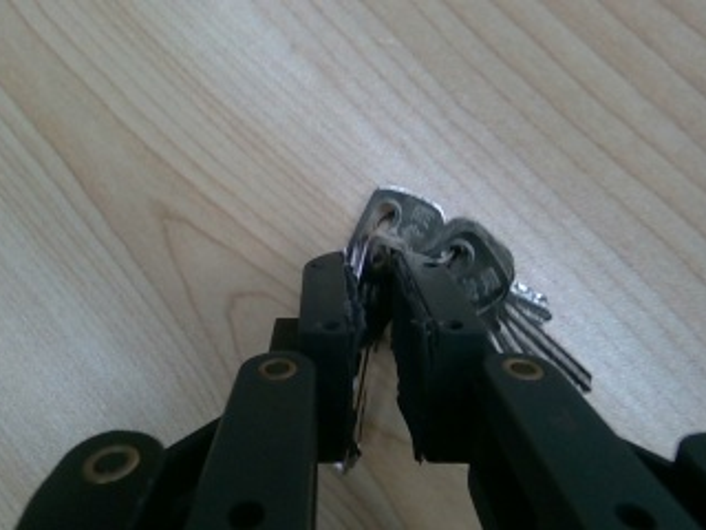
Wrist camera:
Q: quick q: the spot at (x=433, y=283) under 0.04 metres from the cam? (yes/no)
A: no
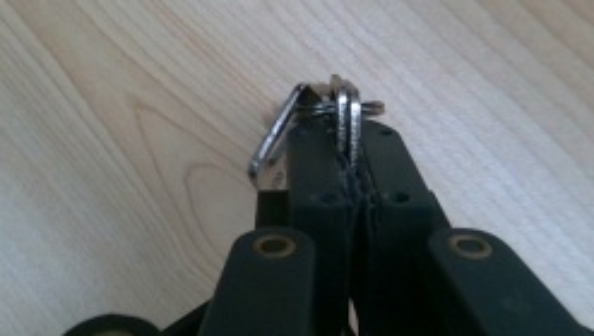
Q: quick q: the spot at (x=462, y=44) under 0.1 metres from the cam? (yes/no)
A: no
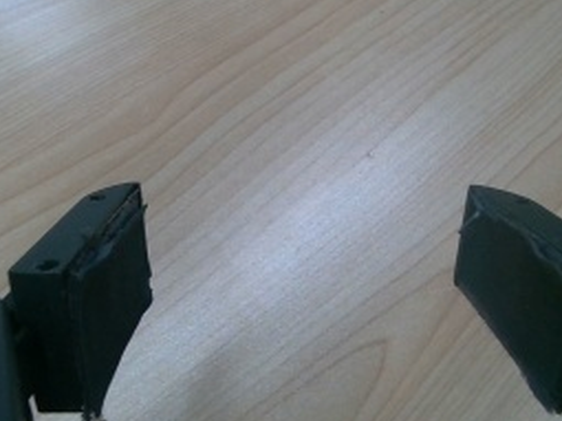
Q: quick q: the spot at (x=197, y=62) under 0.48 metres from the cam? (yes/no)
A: yes
